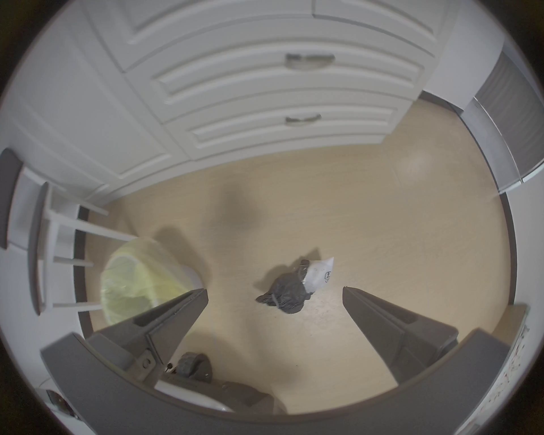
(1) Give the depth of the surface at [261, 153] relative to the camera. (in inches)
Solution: About 21.6 in.
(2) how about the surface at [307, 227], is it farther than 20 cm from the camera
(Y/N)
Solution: Y
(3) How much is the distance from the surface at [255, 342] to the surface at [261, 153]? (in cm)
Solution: Roughly 66.9 cm.
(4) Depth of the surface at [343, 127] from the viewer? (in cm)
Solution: Roughly 43.8 cm.
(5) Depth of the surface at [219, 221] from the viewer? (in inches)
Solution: 19.6 in or so.
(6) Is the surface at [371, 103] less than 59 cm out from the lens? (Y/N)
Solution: Y
